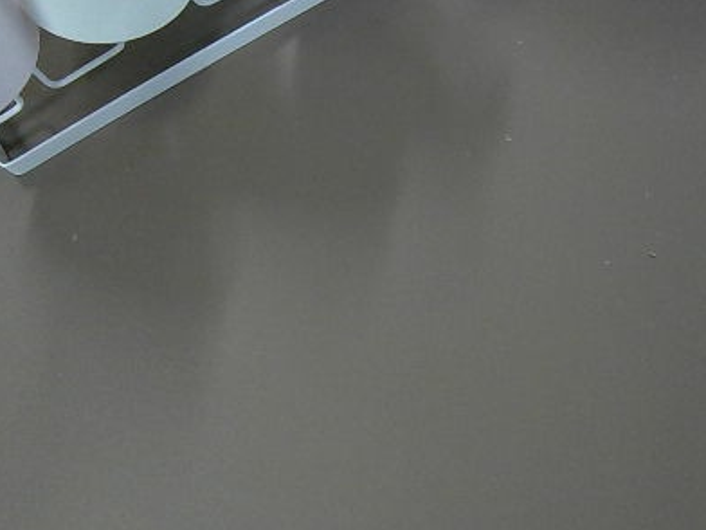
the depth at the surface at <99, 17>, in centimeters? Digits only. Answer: 34.9
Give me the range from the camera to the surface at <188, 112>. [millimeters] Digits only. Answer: 442
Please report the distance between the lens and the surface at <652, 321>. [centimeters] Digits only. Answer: 38.5
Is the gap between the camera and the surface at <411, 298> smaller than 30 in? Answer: yes
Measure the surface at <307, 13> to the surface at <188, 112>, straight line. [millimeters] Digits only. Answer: 81
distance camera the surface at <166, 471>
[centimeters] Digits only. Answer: 40.6
